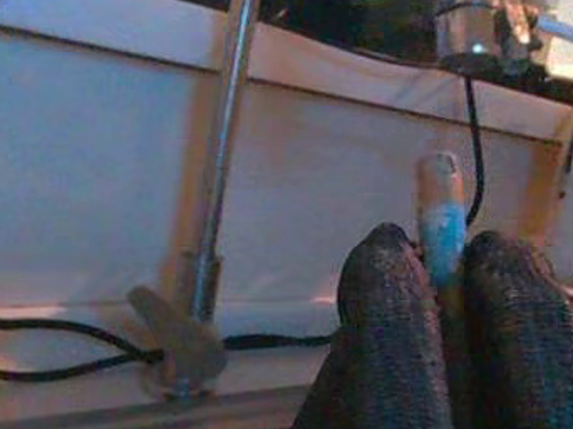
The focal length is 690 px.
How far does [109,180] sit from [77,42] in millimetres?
91

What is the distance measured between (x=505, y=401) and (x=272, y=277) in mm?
478

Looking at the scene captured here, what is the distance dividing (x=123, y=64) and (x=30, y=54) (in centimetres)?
5.1

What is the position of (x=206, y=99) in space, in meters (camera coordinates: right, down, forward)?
(-0.051, -0.075, 0.458)

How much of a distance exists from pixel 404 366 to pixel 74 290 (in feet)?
1.383

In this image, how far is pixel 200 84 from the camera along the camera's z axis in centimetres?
45.5

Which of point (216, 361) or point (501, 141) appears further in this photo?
point (501, 141)

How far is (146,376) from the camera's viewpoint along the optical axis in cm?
44.7

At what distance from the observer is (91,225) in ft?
1.487

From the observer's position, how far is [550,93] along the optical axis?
588mm

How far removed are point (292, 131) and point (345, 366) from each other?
44.0 centimetres

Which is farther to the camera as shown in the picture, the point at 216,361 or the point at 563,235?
the point at 563,235

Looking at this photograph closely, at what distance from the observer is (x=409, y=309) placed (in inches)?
2.95

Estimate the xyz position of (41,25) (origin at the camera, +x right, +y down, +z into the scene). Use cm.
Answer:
(-12.7, -9.8, 37.7)

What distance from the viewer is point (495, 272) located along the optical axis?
0.079 m

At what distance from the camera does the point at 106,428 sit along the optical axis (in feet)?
1.305

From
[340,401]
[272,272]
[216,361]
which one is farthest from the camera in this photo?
[272,272]

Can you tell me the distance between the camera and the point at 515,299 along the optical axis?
0.073 metres

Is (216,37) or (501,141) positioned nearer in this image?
(216,37)

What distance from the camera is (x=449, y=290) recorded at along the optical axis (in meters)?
0.088

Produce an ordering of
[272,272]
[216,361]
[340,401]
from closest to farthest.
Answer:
[340,401] < [216,361] < [272,272]

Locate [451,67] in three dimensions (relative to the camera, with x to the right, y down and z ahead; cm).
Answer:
(6.3, -5.6, 25.4)

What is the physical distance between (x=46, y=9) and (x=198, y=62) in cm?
9.1
